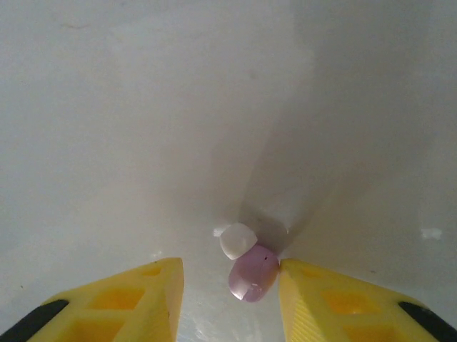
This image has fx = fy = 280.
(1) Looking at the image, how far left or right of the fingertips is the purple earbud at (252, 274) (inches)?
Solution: Right 0.3 in
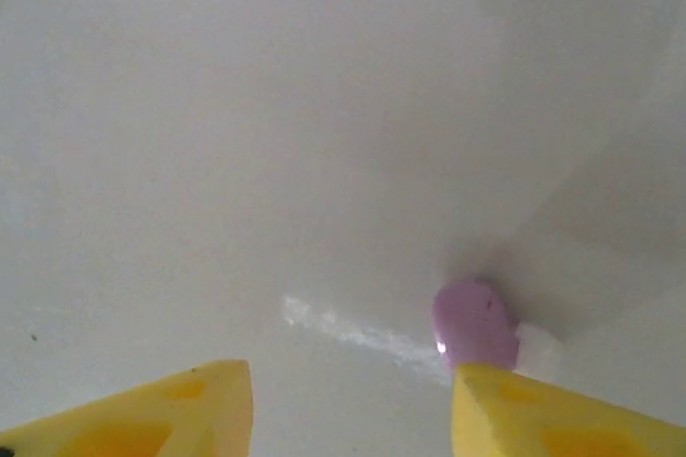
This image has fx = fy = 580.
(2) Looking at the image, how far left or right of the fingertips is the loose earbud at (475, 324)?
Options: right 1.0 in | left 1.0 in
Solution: right 1.0 in
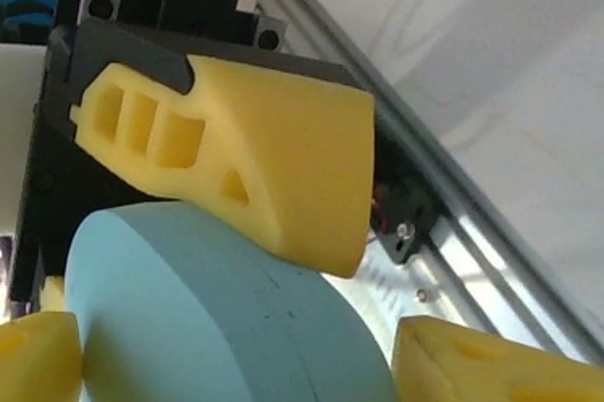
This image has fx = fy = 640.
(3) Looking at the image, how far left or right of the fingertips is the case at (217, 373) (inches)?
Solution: Left 0.1 in
